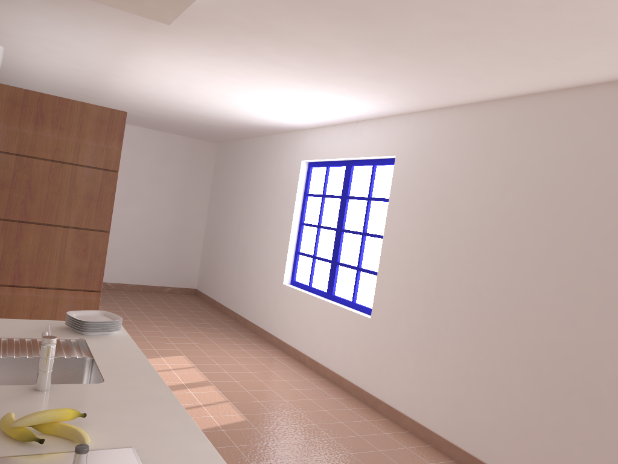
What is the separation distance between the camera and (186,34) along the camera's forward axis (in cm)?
331

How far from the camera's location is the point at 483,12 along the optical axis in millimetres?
2376

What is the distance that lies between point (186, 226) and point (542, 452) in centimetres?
656

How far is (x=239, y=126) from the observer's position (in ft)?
21.7

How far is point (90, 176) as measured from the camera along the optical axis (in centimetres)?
345

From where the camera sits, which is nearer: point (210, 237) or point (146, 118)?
point (146, 118)

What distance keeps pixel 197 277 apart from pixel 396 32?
6.66m

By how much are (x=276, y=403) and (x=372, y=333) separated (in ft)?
3.32

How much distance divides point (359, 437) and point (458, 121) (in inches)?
95.6

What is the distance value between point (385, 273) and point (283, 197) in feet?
7.26

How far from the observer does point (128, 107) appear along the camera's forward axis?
6431 millimetres

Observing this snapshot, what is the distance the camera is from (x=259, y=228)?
6.90 meters

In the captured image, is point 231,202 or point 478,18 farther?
point 231,202

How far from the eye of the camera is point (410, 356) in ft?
13.7

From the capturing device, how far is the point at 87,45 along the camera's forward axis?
12.9 ft

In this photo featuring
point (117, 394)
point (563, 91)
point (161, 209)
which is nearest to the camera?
point (117, 394)

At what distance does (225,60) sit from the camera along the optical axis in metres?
3.78

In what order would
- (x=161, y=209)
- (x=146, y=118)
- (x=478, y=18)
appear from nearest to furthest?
1. (x=478, y=18)
2. (x=146, y=118)
3. (x=161, y=209)

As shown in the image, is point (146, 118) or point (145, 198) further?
point (145, 198)

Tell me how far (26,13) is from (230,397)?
120 inches

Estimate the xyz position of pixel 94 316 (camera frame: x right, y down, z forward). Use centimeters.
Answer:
(-104, 41, 260)

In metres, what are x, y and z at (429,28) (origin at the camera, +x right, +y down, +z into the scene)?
(0.59, -1.01, 2.64)

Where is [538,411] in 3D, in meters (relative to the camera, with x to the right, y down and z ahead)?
(1.36, 1.06, 3.17)
